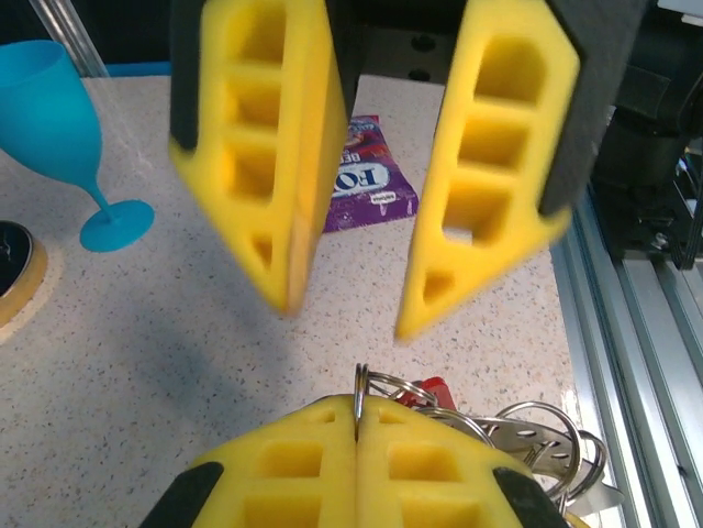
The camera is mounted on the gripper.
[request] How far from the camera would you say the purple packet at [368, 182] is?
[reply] 16 inches
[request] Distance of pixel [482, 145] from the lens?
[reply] 3 inches
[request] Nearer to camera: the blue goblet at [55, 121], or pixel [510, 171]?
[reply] pixel [510, 171]
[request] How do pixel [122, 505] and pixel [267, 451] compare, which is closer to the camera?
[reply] pixel [267, 451]
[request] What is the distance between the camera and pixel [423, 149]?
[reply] 18 inches
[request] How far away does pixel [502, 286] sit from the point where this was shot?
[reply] 13 inches
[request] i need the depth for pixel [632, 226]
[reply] 14 inches
